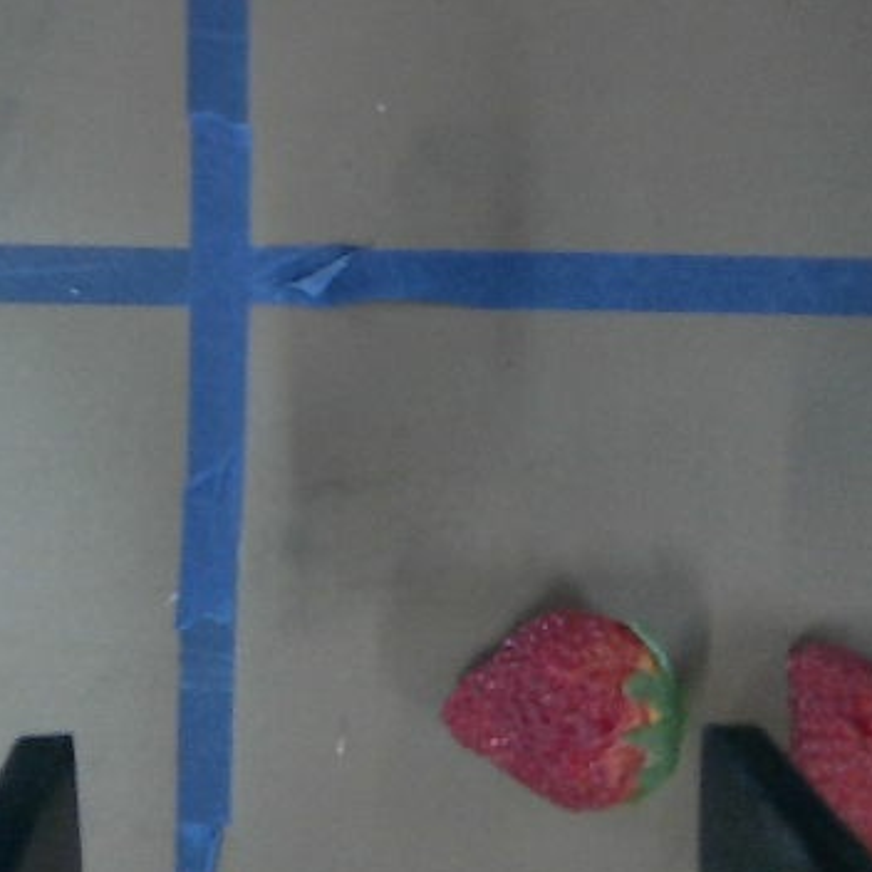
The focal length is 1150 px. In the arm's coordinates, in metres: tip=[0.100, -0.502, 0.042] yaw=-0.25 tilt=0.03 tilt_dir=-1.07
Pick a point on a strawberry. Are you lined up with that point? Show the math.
Strawberry: pixel (571, 704)
Spot straight below the gripper: (360, 644)
Offset right in the picture: about 0.032 m
Offset up in the picture: about -0.001 m
Picture right, in the arm's axes = (cos(yaw), sin(yaw)) = (cos(-0.25), sin(-0.25)) = (0.969, -0.247)
Picture up, in the arm's axes = (-sin(yaw), cos(yaw)) = (0.247, 0.969)
Move = offset right * picture right + offset up * picture up = 0.032 * (0.969, -0.247) + (-0.001) * (0.247, 0.969) = (0.031, -0.009) m
Target = tip + move = (0.100, -0.502) + (0.031, -0.009) = (0.131, -0.511) m
Length of the move = sqrt(0.031^2 + (-0.009)^2) = 0.032 m
Lined up (within 0.02 m)? 0.032 >= 0.02, so no
